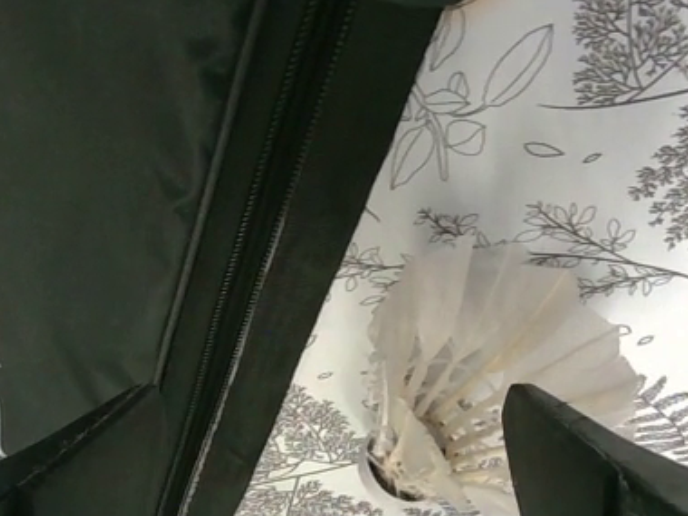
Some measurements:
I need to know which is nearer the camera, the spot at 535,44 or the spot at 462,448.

The spot at 535,44.

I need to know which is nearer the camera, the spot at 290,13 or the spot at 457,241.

The spot at 290,13.

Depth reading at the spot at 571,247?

0.179 m.

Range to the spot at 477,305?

0.174 m.

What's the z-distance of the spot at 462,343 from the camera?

0.172 m.

